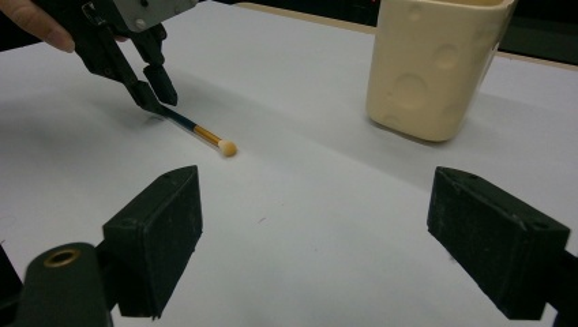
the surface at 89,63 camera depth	234 millimeters
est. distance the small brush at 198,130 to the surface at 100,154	88 millimeters
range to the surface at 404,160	239 millimeters
